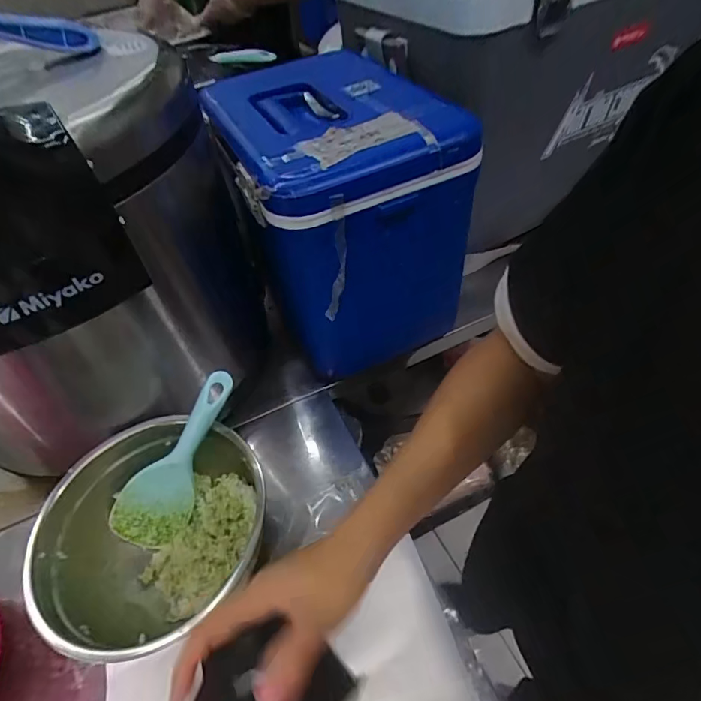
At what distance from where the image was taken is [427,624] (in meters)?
0.391

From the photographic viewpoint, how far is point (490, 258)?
705 mm

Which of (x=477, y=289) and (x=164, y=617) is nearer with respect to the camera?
(x=164, y=617)

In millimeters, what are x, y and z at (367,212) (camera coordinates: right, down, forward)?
(15, -123, 405)

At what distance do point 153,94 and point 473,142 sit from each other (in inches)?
10.75

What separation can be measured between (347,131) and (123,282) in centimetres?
24.4

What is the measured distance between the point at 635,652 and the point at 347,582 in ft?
1.942

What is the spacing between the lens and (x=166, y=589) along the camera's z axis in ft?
1.397

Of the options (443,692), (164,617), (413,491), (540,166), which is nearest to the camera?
(413,491)

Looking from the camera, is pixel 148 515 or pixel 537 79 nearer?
pixel 148 515

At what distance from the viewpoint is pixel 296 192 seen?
377mm

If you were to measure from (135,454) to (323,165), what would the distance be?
321 mm

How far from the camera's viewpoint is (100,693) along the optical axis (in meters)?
0.381

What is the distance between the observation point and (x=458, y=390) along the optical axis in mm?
360

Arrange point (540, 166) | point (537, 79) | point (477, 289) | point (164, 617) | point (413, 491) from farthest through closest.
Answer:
point (477, 289) > point (540, 166) > point (537, 79) > point (164, 617) > point (413, 491)

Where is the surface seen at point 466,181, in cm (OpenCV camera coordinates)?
(11.2, -16.3, 43.5)

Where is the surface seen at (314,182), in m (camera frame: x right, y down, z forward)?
(-0.031, -0.142, 0.380)

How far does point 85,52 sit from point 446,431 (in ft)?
1.501

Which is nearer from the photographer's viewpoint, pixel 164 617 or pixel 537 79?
pixel 164 617

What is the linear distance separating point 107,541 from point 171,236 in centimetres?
30.7

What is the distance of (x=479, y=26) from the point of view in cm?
44.6

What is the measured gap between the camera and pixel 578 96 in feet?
1.896

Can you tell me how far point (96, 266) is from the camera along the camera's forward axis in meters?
0.297
